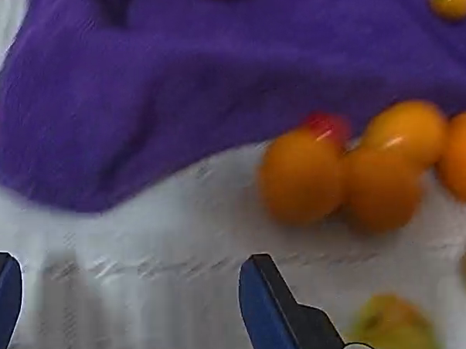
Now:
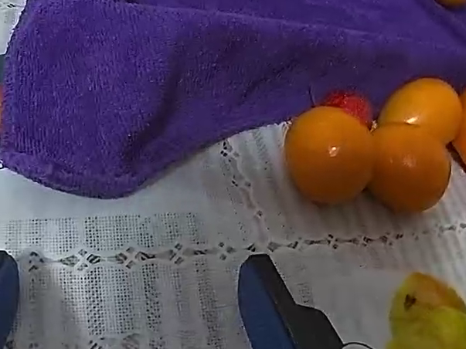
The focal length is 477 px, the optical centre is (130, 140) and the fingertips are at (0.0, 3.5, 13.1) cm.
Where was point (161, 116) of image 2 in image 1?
[141, 137]
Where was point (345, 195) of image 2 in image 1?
[316, 216]
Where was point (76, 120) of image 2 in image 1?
[60, 141]
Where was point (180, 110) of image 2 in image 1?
[160, 130]
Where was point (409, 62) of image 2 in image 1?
[393, 86]
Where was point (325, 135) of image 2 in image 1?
[298, 158]
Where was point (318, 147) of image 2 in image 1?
[291, 170]
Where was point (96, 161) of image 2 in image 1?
[77, 179]
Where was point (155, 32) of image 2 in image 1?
[134, 60]
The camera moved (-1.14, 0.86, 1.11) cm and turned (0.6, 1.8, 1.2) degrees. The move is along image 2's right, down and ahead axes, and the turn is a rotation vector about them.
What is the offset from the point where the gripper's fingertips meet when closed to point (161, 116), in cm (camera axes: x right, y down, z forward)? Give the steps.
Same point in image 1: (141, 137)
Lens distortion: small
Without the rotation = (141, 137) rotated by (-0.6, -1.8, -1.2) degrees = (126, 142)
Shift in x = 126 - 161 = -35 px
Pixels from centre = 126 - 130 = -4 px
Depth = (focal length * move right - pixels from centre * move ahead) / shift = (477 * (-1.14) - (-4) * 1.11) / (-35) = (-543.78 - (-4.44)) / (-35) = -539.34 / (-35) = 15.4 cm
Right of the camera = (x - centre x) * depth / focal length = (161 - 130) * 15.4 / 477 = 1.0 cm
Down from the camera = (y - centre y) * depth / focal length = (116 - 140) * 15.4 / 477 = -0.8 cm
From the fingertips = (right, down, depth) - fingertips = (1.0, -0.8, 15.4) - (0.0, 3.5, 13.1) = (1.0, -4.3, 2.3) cm
Between the fingers? no
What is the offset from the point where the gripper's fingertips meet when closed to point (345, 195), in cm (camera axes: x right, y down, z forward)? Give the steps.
Same point in image 1: (316, 216)
Lens distortion: too large to triangulate
Depth: about 14.4 cm
Right of the camera: about 7.0 cm
Down from the camera: about 1.8 cm
From the fingertips = (right, down, depth) - fingertips = (7.0, 1.8, 14.4) - (0.0, 3.5, 13.1) = (7.0, -1.7, 1.3) cm
Between the fingers? no
